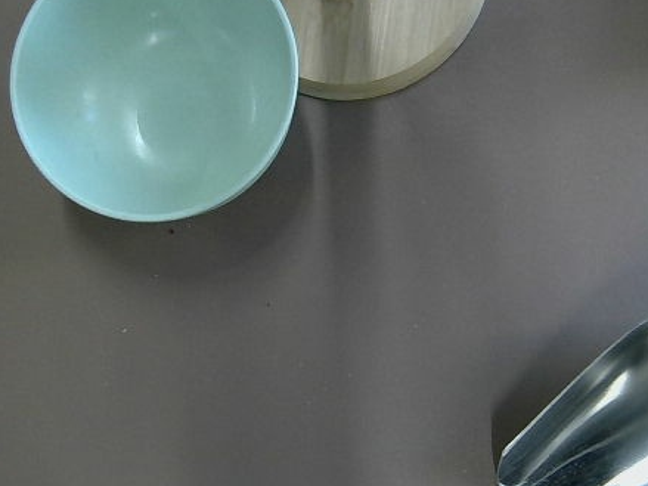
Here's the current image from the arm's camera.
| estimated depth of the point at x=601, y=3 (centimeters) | 36 |
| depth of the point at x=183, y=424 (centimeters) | 36 |
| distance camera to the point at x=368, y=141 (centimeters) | 36 |
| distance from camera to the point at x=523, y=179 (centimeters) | 35 |
